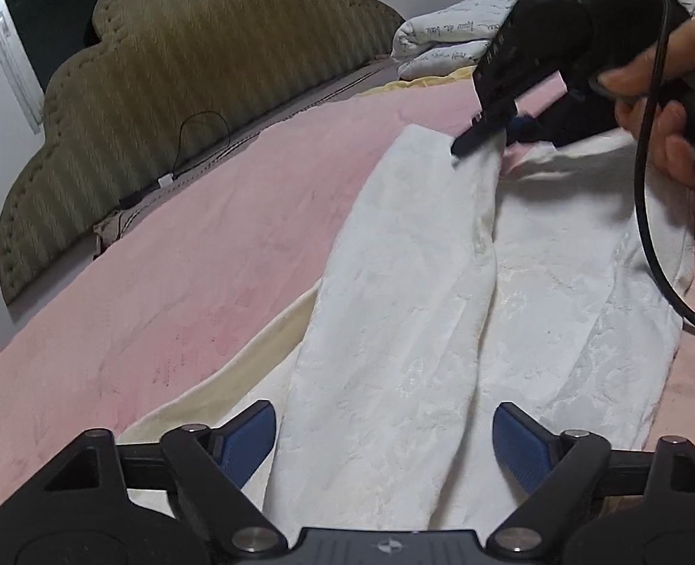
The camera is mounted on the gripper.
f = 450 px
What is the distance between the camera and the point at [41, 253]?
1192 millimetres

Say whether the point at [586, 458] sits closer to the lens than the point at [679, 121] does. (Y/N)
Y

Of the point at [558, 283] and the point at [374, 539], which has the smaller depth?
The point at [374, 539]

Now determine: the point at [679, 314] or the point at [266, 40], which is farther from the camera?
The point at [266, 40]

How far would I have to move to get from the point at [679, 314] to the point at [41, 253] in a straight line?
1534 millimetres

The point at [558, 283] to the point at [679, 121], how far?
99 millimetres

